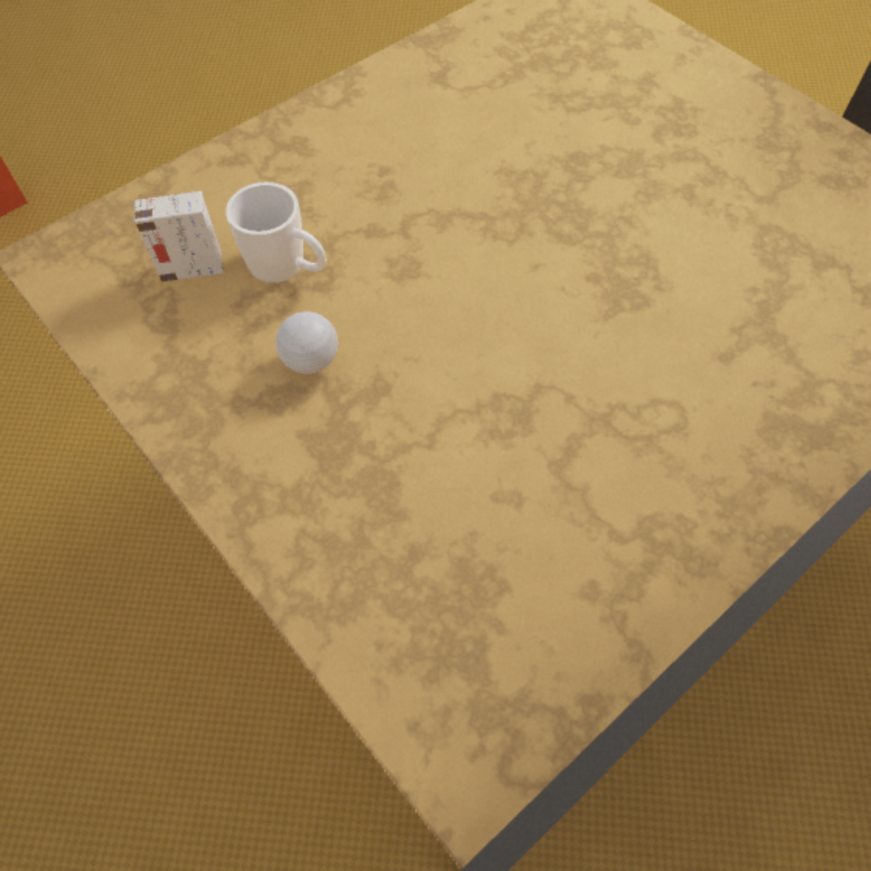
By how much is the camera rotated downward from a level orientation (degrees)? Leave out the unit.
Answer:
60
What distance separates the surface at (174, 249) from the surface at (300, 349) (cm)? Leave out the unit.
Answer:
21.3
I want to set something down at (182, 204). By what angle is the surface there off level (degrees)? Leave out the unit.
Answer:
0
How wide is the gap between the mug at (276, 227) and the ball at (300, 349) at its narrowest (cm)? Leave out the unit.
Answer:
7.1
